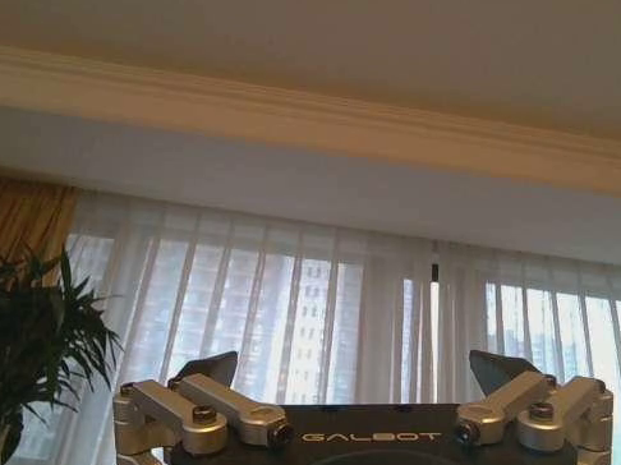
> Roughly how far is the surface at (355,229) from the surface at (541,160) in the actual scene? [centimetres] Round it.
around 107 cm
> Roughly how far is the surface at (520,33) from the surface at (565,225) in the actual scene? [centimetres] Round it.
around 98 cm
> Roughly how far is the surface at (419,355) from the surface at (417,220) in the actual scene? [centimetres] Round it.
around 69 cm
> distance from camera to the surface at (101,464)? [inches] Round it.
around 85 in
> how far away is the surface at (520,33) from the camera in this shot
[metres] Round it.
around 1.57 m
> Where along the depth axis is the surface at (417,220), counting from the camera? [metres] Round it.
around 2.34 m
